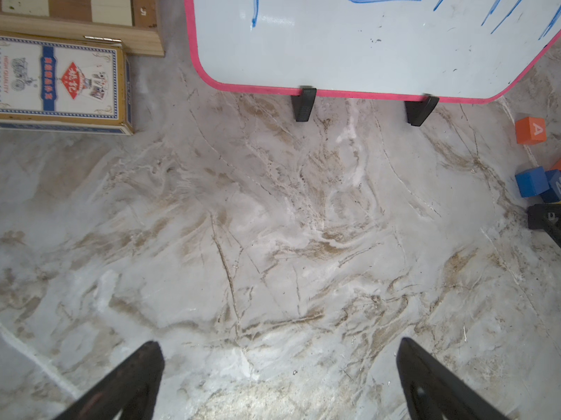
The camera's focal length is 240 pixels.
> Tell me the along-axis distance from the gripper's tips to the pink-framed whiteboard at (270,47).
154 mm
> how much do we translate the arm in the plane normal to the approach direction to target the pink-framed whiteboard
left 7 mm; up 116 mm
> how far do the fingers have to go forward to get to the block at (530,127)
253 mm
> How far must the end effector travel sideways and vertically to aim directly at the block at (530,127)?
right 316 mm; up 50 mm
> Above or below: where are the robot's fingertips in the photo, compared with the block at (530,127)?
below
